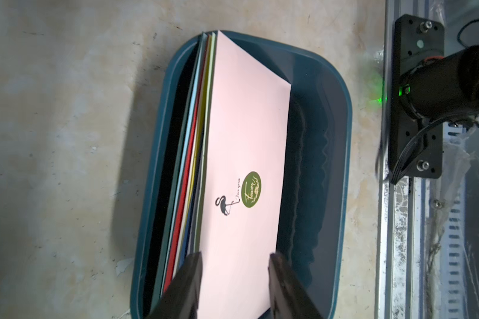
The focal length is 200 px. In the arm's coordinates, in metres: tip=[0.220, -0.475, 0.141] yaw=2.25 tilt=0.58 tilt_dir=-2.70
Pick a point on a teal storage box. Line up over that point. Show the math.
Teal storage box: pixel (312, 213)
Where the gripper would land: (226, 227)
Error right in the picture ≈ 0.089 m
Error up in the picture ≈ 0.000 m
Picture right, in the arm's axes = (cos(yaw), sin(yaw)) = (cos(2.25), sin(2.25)) = (-0.628, 0.778)
Picture up, in the arm's axes = (-sin(yaw), cos(yaw)) = (-0.778, -0.628)
Move = error right × picture right + error up × picture up = 0.089 × (-0.628, 0.778) + 0.000 × (-0.778, -0.628) = (-0.056, 0.069) m
Goal = tip + move = (0.220, -0.475) + (-0.056, 0.069) = (0.164, -0.406) m
Length of the move = √((-0.056)² + 0.069²) = 0.089 m
Lined up before the move (within 0.02 m)? 0.089 ≥ 0.02, so no
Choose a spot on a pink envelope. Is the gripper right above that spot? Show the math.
Pink envelope: pixel (250, 92)
Where the gripper would land: (226, 227)
Error right in the picture ≈ 0.020 m
Error up in the picture ≈ 0.102 m
Picture right, in the arm's axes = (cos(yaw), sin(yaw)) = (cos(2.25), sin(2.25)) = (-0.628, 0.778)
Picture up, in the arm's axes = (-sin(yaw), cos(yaw)) = (-0.778, -0.628)
Move = error right × picture right + error up × picture up = 0.020 × (-0.628, 0.778) + 0.102 × (-0.778, -0.628) = (-0.092, -0.048) m
Goal = tip + move = (0.220, -0.475) + (-0.092, -0.048) = (0.128, -0.523) m
Length of the move = √((-0.092)² + (-0.048)²) = 0.104 m
Lined up (within 0.02 m)? 0.104 ≥ 0.02, so no
